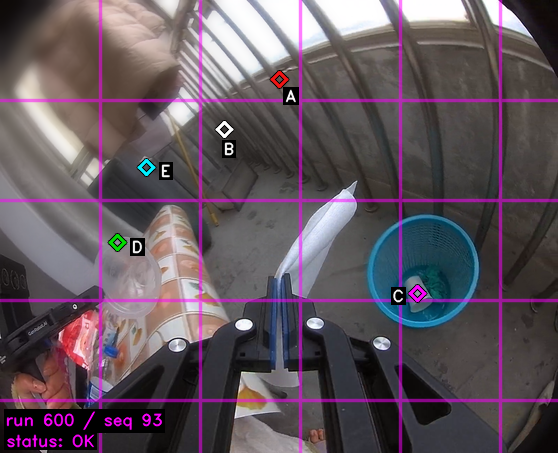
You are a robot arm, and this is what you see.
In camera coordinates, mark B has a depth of 1415mm.
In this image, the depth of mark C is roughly 461mm.
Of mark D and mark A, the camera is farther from mark A.
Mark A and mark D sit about 630mm from each other.
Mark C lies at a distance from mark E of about 1444mm.
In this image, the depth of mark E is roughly 1107mm.
